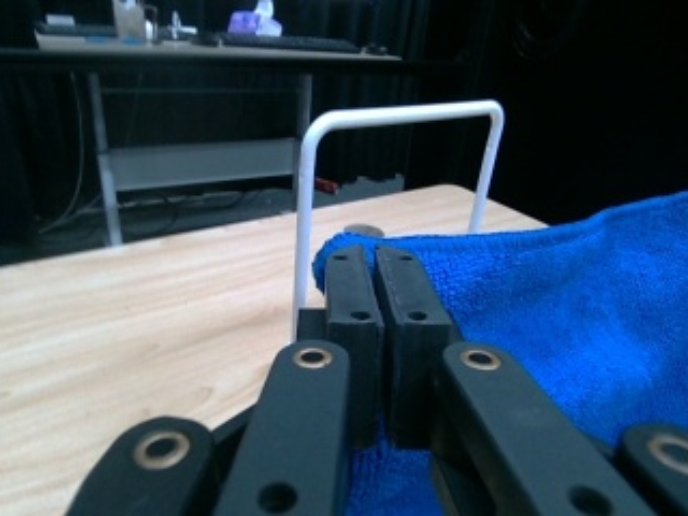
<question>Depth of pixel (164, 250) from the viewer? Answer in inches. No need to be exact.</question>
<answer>approx. 19 inches</answer>
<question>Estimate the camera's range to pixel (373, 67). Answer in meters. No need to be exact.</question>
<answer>approx. 1.28 meters</answer>
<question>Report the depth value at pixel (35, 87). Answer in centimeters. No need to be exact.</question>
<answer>approx. 161 centimeters</answer>
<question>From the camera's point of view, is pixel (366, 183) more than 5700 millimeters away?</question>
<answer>no</answer>
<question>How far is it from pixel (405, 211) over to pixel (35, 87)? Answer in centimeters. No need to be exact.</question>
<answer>approx. 163 centimeters</answer>
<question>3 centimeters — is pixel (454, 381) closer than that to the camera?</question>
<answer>no</answer>
